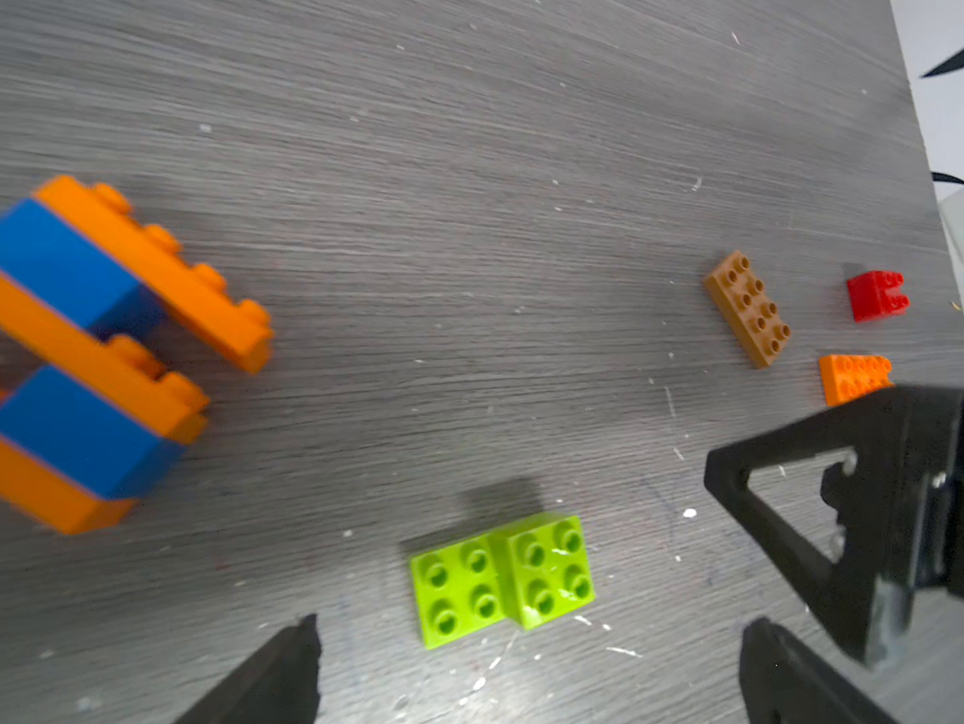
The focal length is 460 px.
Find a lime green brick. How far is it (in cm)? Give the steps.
Location: (501, 578)
Edges: (415, 595), (587, 560)
Span in the image = sqrt((587 - 415)^2 + (595 - 560)^2) = 176 px
Real span: about 6.6 cm
Distance = focal length * real span / span in the image = 460 * 6.6 / 176 = 17.2 cm
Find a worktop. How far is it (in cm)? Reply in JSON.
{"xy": [494, 178], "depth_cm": 22.5}
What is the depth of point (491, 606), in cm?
17.7
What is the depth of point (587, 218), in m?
0.25
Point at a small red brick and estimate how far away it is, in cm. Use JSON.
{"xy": [877, 296], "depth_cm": 33.4}
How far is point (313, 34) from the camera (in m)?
0.20
